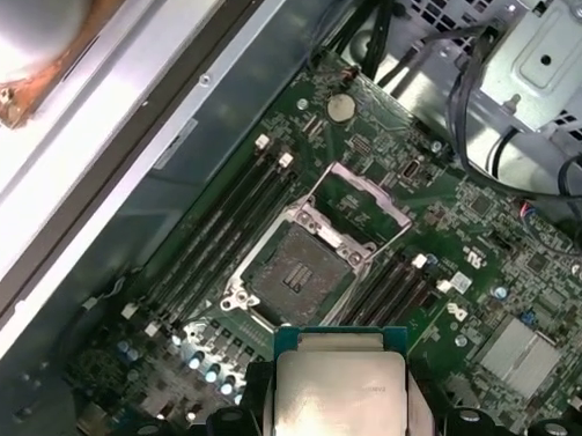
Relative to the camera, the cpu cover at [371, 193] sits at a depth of 32.4 cm.
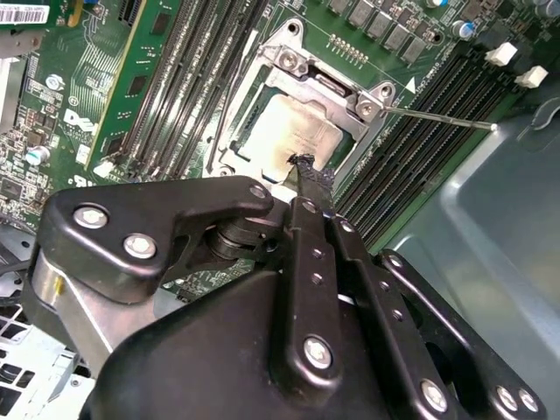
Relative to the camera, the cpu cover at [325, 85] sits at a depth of 17.1 cm.
